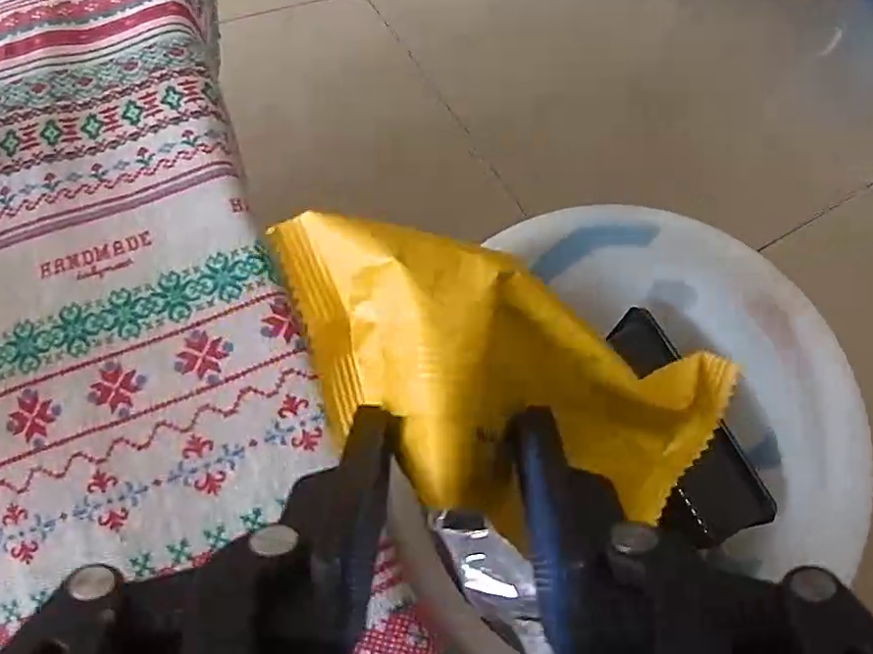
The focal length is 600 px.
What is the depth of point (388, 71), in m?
0.715
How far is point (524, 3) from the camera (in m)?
0.856
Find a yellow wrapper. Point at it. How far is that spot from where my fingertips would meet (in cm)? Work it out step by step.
Where the fingertips would meet: pixel (453, 431), depth: about 13.1 cm
Yellow wrapper: pixel (439, 332), depth: about 11.2 cm
Ahead = object depth - fingertip depth = 11.2 - 13.1 = -1.9 cm
Right of the fingertips: about -0.3 cm
Down from the fingertips: about -2.4 cm
Straight-line distance = sqrt(ahead^2 + right^2 + down^2) = sqrt((-1.9)^2 + (-0.3)^2 + (-2.4)^2) = 3.1 cm
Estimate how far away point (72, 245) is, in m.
0.172
